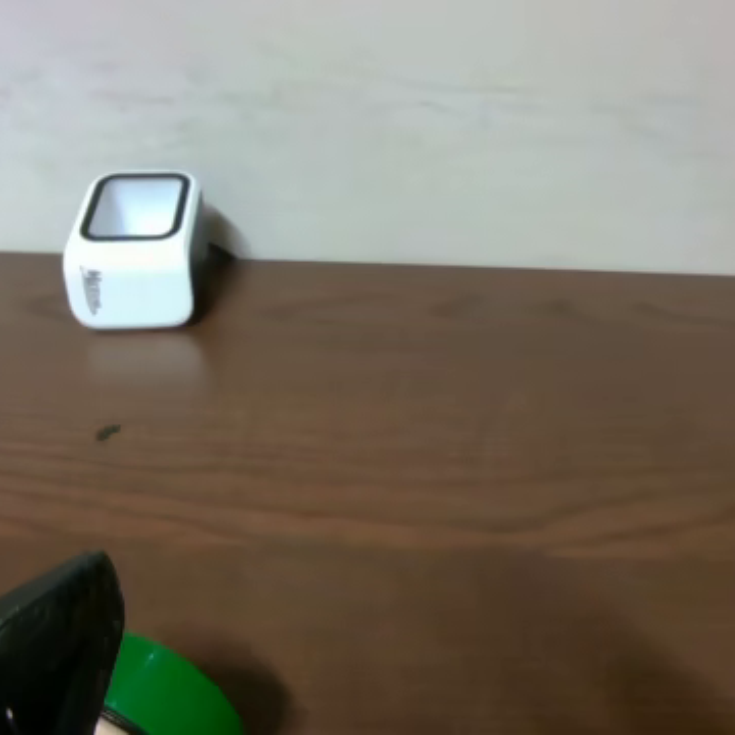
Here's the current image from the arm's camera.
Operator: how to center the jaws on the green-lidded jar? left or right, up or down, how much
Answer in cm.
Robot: left: 8.0 centimetres / down: 9.6 centimetres
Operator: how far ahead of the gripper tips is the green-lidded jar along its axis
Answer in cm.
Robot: 6.1 centimetres
